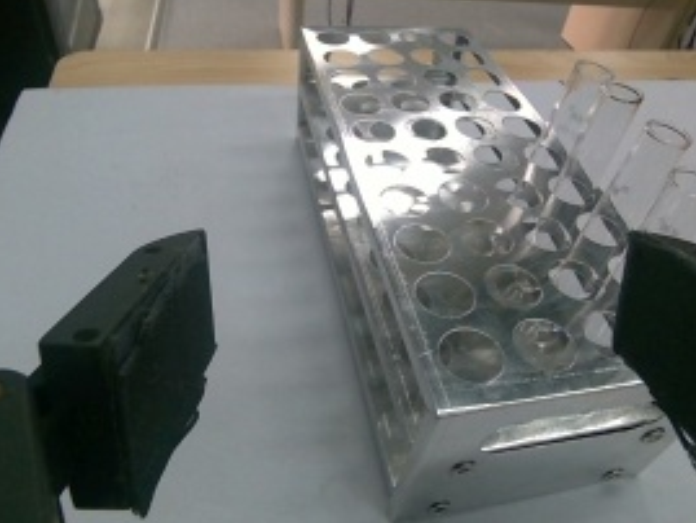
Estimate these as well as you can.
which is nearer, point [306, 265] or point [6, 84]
point [306, 265]
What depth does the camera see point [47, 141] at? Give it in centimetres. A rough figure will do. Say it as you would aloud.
thirty-four centimetres
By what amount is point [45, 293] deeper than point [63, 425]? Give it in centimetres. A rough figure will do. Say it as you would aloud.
nineteen centimetres
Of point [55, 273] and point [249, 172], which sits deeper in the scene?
point [249, 172]
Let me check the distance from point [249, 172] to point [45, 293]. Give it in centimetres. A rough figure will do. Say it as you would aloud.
thirteen centimetres
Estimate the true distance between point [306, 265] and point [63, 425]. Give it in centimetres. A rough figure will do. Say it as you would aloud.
twenty-two centimetres
